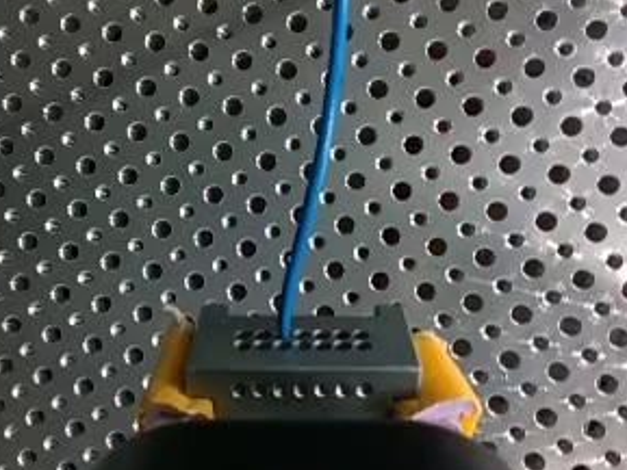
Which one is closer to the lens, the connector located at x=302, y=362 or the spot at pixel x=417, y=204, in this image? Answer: It looks like the connector located at x=302, y=362 is nearer.
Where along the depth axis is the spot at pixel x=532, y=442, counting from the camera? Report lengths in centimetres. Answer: Around 28 centimetres.
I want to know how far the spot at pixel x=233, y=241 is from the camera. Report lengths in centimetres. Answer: Looks like 29 centimetres.
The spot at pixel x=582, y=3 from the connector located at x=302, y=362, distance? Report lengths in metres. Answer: I get 0.22 metres.
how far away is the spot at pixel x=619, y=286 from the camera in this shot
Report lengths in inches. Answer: About 11 inches.
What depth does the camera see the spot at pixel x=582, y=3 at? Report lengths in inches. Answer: The camera is 11 inches from the spot at pixel x=582, y=3.
